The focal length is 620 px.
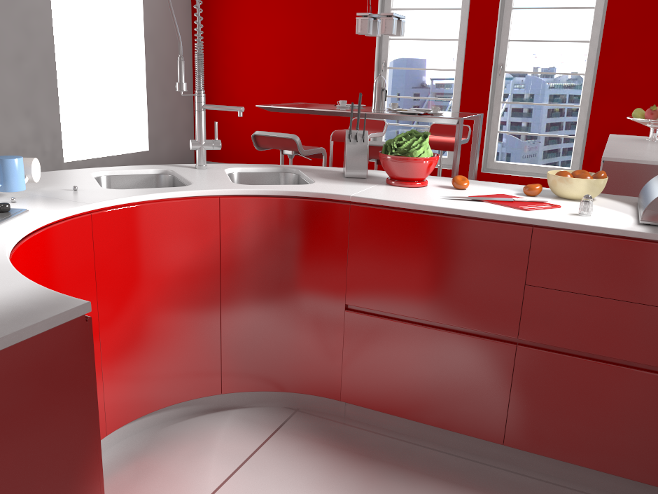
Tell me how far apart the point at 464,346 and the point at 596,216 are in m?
0.58

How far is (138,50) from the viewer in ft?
23.6

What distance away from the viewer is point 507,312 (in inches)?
78.2

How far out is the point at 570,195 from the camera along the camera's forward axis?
2172mm

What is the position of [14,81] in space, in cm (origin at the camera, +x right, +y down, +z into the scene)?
(-289, -152, 568)

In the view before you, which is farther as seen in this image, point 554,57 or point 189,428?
point 554,57

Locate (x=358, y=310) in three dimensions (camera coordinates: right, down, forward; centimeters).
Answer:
(11, 23, 223)

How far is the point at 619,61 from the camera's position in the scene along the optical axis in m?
6.00

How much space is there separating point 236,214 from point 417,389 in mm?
886

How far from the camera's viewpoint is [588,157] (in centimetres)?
630

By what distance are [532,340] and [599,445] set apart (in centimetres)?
39

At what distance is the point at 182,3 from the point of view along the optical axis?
764 centimetres

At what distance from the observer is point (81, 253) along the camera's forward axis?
183 cm

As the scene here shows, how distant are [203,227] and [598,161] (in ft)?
17.2

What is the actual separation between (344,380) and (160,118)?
238 inches

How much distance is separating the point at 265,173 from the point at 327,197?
23.2 inches

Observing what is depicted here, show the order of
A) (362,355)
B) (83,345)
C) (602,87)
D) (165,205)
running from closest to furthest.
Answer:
(83,345), (165,205), (362,355), (602,87)

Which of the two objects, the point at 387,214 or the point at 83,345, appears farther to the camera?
the point at 387,214

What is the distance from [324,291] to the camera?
225cm

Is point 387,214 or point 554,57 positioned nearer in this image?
point 387,214

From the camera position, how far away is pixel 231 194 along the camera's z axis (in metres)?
2.15

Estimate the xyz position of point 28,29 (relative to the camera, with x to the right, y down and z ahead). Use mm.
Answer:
(-2787, -2018, 5738)

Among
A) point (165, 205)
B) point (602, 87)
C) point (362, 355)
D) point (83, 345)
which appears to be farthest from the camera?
point (602, 87)
